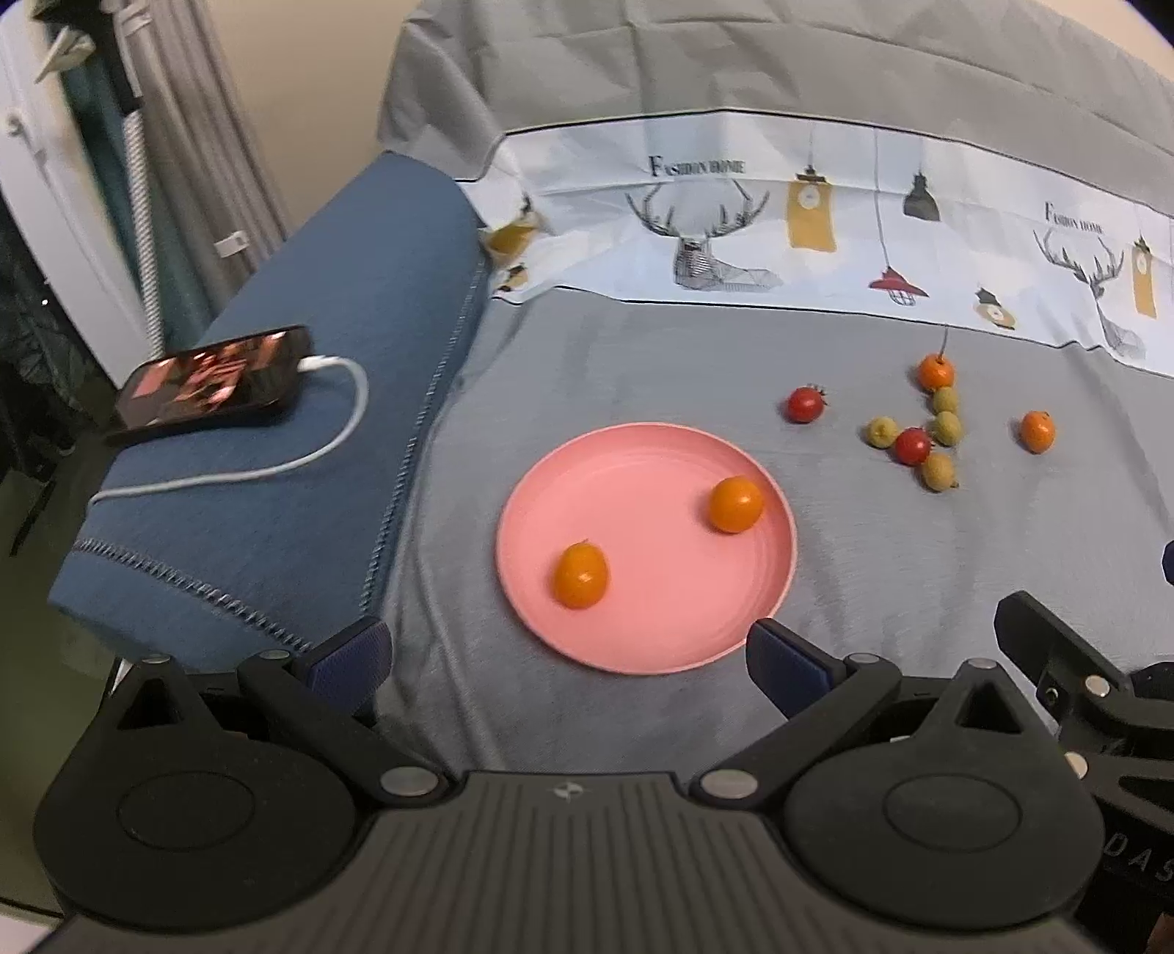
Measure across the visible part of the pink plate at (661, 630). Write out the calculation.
Real size ≈ 19.8 cm
Edge pixels: (495, 549), (796, 549)
Size in pixels = 796 − 495 = 301 px
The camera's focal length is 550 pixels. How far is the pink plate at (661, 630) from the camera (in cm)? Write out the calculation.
Distance from the camera = focal length × real size / size in pixels = 550 × 19.8 / 301 = 36.2 cm
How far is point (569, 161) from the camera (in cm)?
58.9
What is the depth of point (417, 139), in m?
0.569
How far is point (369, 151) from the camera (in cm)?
77.3
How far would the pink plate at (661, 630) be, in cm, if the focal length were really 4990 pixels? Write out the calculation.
Distance from the camera = focal length × real size / size in pixels = 4990 × 19.8 / 301 = 328.2 cm
